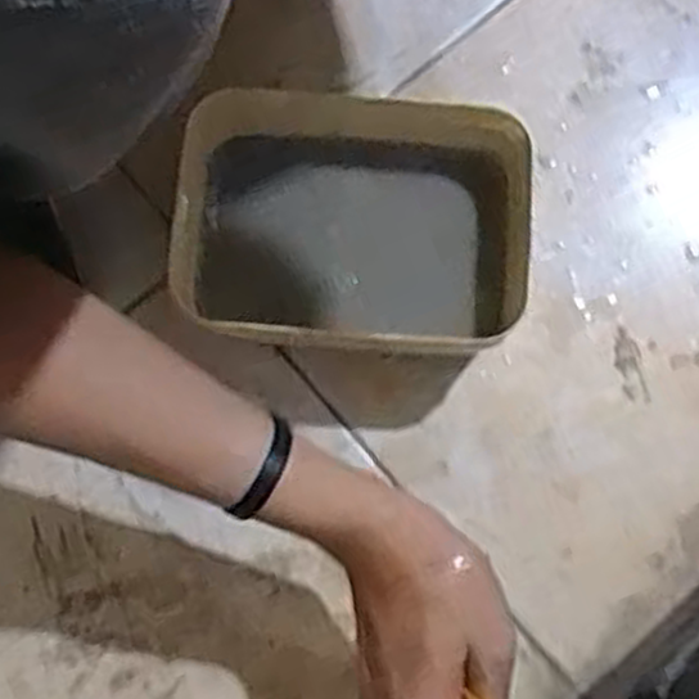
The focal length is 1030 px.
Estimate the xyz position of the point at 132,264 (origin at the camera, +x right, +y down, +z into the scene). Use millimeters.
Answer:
(-139, -55, 656)

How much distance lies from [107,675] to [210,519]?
10.5 centimetres

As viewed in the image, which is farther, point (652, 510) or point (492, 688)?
point (652, 510)

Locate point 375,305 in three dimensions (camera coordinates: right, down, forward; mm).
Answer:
(16, -26, 607)

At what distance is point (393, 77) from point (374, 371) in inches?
7.91

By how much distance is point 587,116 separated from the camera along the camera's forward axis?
2.188 ft

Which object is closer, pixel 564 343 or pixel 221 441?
pixel 221 441

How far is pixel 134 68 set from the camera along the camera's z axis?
0.820 feet

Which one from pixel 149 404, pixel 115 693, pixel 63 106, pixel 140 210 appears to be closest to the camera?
pixel 63 106

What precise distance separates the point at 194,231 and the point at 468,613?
0.873ft

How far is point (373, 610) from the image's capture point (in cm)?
47.1

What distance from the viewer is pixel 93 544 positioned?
2.010 ft

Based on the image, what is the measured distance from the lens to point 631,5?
68.1 cm

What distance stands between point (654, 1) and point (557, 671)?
1.426 feet

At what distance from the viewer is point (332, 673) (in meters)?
0.601

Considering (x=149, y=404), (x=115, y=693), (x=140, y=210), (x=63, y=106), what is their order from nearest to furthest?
(x=63, y=106) → (x=149, y=404) → (x=115, y=693) → (x=140, y=210)

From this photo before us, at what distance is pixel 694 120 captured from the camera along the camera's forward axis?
2.182 feet

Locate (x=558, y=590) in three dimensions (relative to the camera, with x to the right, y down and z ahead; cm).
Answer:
(12.2, 14.1, 61.1)

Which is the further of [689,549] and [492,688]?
[689,549]

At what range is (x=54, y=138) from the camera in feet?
0.891

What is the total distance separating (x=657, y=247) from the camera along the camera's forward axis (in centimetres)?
65.0

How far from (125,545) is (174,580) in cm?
3.6

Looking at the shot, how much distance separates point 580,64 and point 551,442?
252mm
